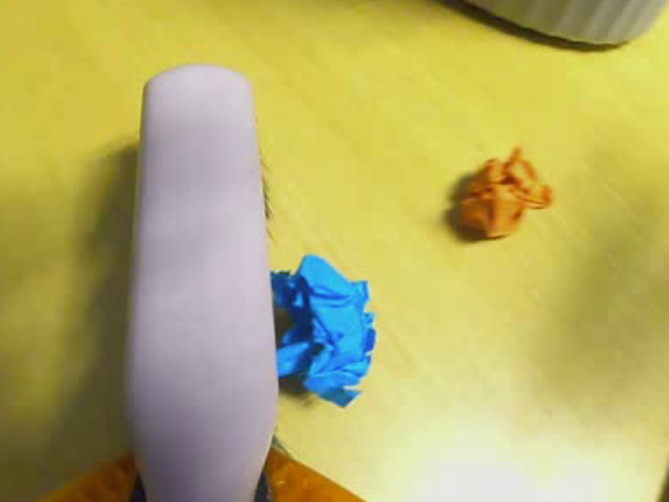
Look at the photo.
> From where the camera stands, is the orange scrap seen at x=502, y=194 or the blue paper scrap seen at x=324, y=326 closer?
The blue paper scrap.
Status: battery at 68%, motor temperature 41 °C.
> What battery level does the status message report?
The battery level is reported as 68%.
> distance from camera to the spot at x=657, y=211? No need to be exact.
Roughly 235mm.
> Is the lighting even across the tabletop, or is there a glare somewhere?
It is uneven, with a bright glare near the bottom right.
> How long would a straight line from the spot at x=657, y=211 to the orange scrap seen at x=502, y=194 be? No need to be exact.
Roughly 97mm.
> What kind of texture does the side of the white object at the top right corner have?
Vertical ridges
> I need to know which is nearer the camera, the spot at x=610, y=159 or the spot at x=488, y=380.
The spot at x=488, y=380.
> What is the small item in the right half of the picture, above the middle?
A crumpled orange scrap
